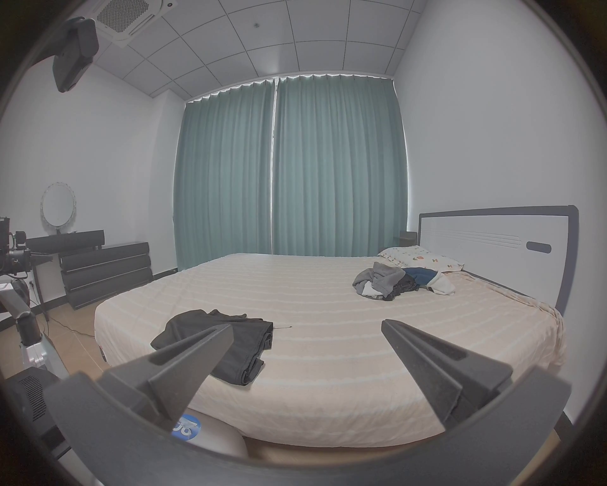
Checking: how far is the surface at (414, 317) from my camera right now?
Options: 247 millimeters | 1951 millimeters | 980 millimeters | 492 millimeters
492 millimeters

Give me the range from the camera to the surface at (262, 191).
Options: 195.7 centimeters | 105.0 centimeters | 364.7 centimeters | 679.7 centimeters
195.7 centimeters

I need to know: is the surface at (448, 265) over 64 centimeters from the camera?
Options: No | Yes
Yes

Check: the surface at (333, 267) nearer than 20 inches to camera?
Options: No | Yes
No

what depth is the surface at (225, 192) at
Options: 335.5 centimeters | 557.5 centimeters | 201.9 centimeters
201.9 centimeters

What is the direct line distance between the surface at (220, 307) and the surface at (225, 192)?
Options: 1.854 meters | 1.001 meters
1.854 meters

